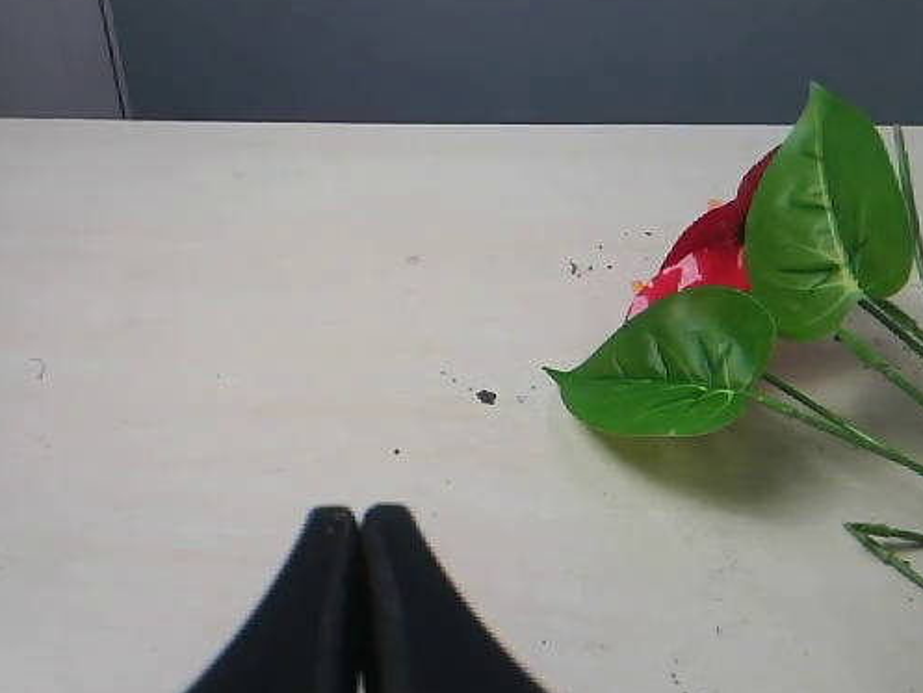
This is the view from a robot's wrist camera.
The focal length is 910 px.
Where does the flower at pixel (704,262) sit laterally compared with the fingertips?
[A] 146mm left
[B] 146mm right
B
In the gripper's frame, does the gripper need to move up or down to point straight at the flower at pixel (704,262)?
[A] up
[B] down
B
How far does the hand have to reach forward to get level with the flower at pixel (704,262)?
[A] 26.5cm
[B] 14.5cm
A
